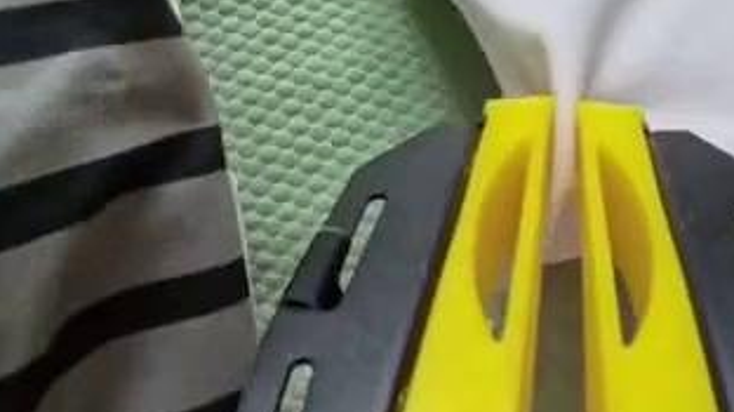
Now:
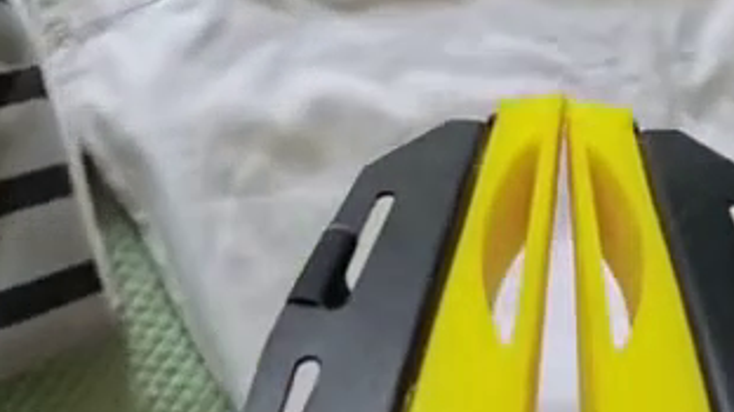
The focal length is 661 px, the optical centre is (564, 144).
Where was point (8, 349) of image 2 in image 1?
out of view
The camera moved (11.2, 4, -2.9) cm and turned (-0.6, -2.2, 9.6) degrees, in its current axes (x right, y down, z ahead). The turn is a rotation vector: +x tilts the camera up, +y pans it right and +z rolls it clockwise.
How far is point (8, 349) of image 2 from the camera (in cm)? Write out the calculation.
Same point in image 1: out of view, so can't triangulate
Depth by eye ≈ 18.5 cm
